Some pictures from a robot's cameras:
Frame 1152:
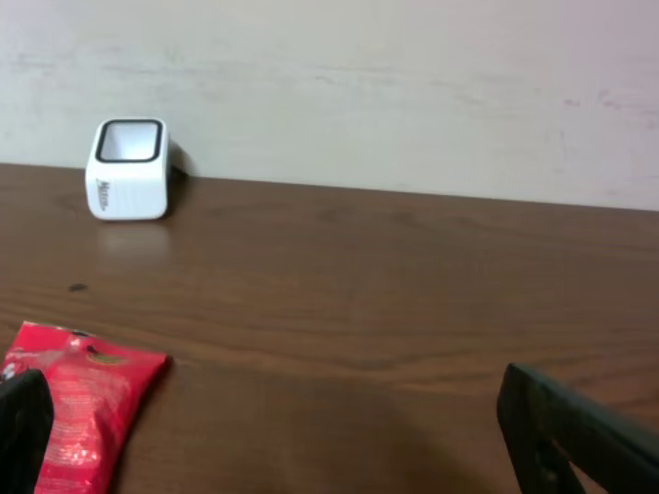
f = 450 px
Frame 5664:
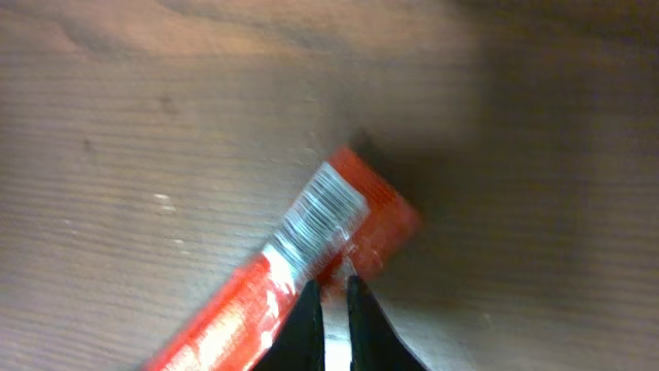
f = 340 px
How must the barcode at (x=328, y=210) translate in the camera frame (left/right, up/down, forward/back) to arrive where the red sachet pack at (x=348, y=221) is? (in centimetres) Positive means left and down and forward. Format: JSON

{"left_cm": -0.6, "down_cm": 0.3, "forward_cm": -0.1}

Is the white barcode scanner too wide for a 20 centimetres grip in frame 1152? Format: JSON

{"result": false}

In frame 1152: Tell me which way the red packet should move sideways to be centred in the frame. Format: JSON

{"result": "right"}

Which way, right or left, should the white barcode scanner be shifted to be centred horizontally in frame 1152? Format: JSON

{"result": "right"}

